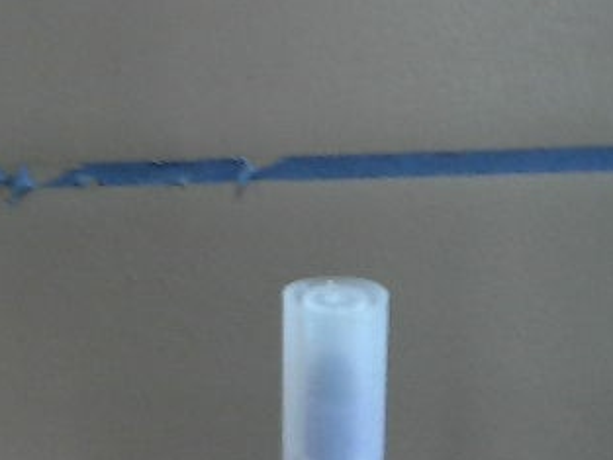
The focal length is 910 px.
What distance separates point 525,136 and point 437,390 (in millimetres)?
102

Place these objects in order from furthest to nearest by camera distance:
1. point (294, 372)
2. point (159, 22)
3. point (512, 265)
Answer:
point (159, 22) > point (512, 265) > point (294, 372)

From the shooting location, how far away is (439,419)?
331 mm

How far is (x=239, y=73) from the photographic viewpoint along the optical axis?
36.1 centimetres

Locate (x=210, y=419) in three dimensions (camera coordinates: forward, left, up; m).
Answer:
(0.334, 0.035, -0.068)

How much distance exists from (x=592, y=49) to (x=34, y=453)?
261mm

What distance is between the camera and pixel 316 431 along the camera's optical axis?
139 millimetres

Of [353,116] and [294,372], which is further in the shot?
[353,116]

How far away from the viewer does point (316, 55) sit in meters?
0.36

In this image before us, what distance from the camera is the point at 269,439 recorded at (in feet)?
1.09

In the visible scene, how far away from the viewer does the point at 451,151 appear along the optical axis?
1.150ft

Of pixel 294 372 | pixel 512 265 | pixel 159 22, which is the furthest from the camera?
pixel 159 22

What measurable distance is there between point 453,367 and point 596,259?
6.6cm

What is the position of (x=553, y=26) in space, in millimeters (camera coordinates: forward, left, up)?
(359, -98, 81)

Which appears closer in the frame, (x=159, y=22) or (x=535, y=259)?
(x=535, y=259)

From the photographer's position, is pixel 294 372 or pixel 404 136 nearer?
pixel 294 372

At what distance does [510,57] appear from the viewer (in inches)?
14.05

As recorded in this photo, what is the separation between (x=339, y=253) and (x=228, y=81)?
83mm

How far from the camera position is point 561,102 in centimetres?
35.2

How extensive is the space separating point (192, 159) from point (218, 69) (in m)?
0.04

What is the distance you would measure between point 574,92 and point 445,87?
0.161 ft

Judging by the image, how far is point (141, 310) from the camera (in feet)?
1.13

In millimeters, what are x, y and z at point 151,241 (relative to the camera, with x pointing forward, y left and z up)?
(348, 60, -5)
